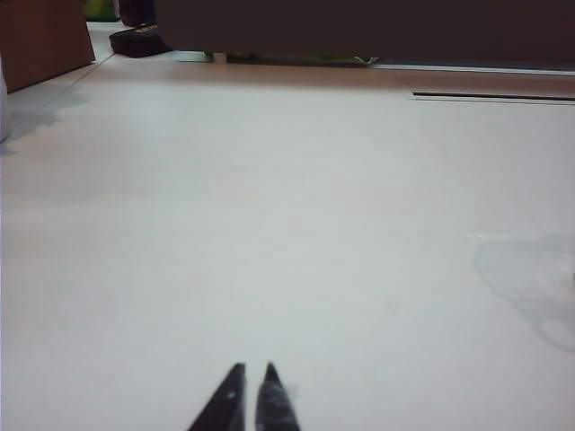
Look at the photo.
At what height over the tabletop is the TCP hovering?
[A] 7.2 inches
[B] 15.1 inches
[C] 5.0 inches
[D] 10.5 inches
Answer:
[C] 5.0 inches
